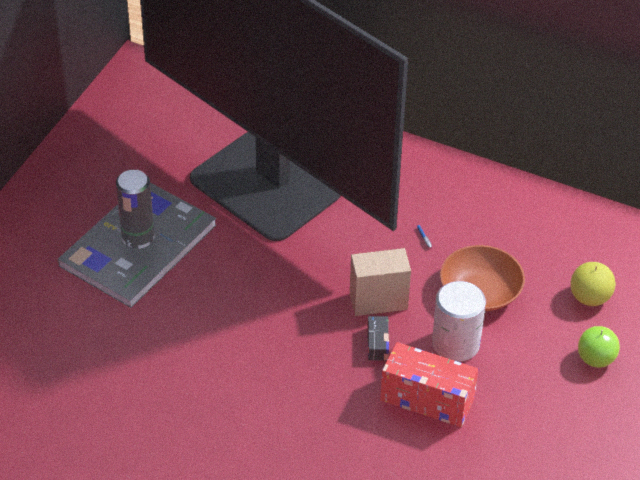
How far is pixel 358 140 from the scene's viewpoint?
8.427 ft

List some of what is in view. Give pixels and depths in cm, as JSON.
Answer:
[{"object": "can", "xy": [135, 209], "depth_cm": 265.2}]

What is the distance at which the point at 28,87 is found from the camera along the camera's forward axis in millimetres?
2805

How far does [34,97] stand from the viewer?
283.6 cm

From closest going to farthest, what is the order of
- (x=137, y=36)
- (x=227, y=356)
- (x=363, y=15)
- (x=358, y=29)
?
(x=358, y=29) → (x=227, y=356) → (x=363, y=15) → (x=137, y=36)

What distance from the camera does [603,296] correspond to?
2641 millimetres

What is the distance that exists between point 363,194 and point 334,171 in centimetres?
6.2

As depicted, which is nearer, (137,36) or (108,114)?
(108,114)

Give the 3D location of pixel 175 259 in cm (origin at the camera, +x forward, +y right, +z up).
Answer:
(272.0, -23.1, -3.1)

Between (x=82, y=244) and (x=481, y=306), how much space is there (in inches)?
25.95

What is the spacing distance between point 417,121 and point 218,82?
1.791ft

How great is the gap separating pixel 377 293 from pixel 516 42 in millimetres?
589

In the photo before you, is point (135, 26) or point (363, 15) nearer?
point (363, 15)

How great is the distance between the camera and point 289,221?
9.122ft

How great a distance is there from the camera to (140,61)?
3057mm

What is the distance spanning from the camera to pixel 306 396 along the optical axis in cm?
255.0

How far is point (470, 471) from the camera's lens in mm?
2462

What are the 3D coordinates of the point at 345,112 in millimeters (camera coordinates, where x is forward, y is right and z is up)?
(2553, 38, 191)
